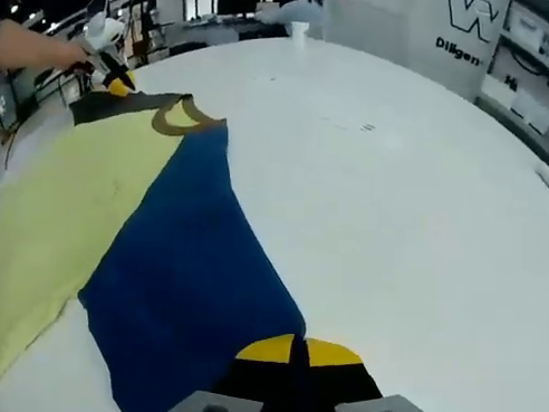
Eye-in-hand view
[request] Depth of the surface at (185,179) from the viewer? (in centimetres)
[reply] Roughly 19.4 centimetres.
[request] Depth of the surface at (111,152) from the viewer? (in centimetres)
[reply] Roughly 23.6 centimetres.
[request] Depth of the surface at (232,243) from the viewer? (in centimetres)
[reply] Roughly 15.3 centimetres.
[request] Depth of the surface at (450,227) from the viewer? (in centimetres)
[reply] Roughly 16.8 centimetres.
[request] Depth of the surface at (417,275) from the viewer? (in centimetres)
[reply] Roughly 13.9 centimetres.
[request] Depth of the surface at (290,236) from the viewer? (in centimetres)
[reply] Roughly 16.0 centimetres.
